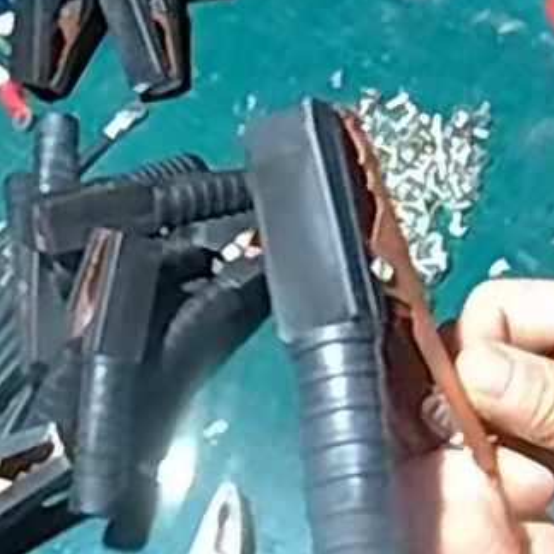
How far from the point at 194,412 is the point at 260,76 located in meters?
0.238

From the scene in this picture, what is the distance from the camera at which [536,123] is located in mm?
698

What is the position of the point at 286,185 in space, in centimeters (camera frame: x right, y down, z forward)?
(0.3, -2.3, 31.4)

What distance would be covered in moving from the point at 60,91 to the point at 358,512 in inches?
20.91

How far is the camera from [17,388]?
0.655 metres

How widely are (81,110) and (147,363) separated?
24.0 centimetres

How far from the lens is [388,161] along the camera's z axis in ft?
2.269

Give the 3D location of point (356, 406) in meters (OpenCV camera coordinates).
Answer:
(0.020, 0.033, 0.296)

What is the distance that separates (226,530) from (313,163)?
30.7 cm

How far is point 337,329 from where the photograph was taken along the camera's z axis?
0.302 meters

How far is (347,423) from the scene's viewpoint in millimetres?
295

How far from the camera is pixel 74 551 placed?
0.605 m

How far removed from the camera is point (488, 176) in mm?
682

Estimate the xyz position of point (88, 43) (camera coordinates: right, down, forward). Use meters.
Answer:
(-0.115, -0.142, 0.762)

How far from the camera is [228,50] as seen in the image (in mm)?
774

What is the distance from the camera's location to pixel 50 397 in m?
0.601
